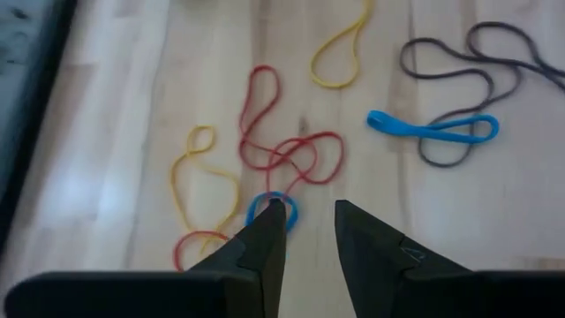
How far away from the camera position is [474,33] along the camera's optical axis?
8.15 inches

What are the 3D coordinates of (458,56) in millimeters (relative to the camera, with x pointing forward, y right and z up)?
(205, 126, 76)

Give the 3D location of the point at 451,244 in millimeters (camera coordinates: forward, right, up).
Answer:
(176, 103, -51)

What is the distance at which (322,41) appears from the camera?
0.238 metres

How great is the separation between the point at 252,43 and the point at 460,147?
18.7 centimetres

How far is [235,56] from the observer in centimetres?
25.6

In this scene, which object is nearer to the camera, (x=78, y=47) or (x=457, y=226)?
(x=457, y=226)

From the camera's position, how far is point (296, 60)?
23.9 centimetres

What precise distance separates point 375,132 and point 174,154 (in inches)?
6.51

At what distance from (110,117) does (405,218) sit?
0.275 m

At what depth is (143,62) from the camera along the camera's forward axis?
11.15 inches

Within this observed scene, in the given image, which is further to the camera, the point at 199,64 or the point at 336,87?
the point at 199,64

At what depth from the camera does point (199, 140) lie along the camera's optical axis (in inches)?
9.54

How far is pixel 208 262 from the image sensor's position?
6.3cm

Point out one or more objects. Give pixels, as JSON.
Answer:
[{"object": "small blue band", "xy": [293, 213]}]

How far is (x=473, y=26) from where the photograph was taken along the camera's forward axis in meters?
0.209

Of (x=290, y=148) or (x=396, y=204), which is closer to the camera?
(x=396, y=204)

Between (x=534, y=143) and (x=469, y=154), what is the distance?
0.124 ft
